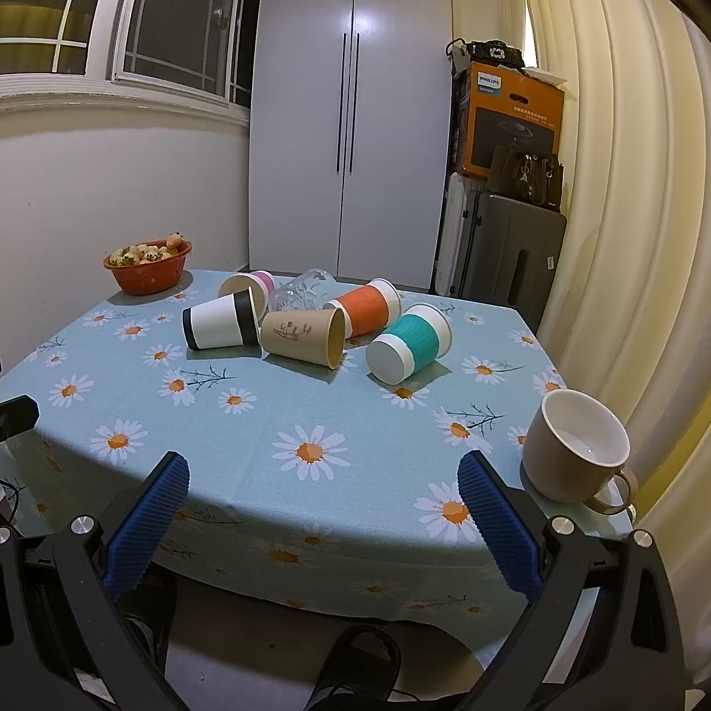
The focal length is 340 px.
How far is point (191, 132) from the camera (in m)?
1.024
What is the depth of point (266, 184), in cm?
156.5
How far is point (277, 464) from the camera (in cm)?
27.3
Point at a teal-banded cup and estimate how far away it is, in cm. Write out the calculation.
Pixel: (417, 339)
Opposite edges: (392, 324), (425, 364)
Span in pixels = √((425 - 392)² + (364 - 324)²) = 52 px
True span ≈ 5.8 cm
Depth = focal length × true span / span in pixels = 340 × 5.8 / 52 = 37.9 cm
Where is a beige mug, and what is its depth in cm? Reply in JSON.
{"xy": [554, 450], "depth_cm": 21.0}
